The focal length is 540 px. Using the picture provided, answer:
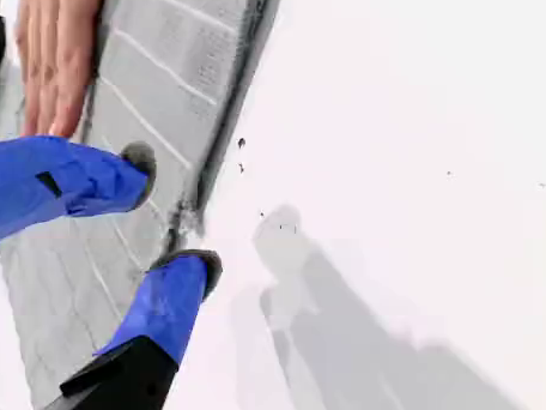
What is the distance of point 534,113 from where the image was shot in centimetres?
10.0

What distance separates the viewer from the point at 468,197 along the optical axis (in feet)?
0.353

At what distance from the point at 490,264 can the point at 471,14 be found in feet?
0.168

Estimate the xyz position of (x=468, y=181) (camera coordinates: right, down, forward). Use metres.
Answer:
(0.038, -0.005, 0.108)

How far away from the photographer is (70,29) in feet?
0.943

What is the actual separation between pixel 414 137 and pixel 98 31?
0.232m

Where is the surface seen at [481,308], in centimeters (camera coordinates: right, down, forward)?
(3.9, 1.9, 10.5)

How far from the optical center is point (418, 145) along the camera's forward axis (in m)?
0.117

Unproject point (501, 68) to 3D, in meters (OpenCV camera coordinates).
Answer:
(0.044, -0.026, 0.107)

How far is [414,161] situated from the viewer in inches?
4.64

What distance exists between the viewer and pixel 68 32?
28.8 cm

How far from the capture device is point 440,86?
116mm

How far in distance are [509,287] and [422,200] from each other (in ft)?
0.080

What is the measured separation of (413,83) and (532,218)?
0.130 feet

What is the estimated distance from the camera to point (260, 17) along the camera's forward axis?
6.75 inches

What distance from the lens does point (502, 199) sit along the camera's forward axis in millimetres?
102
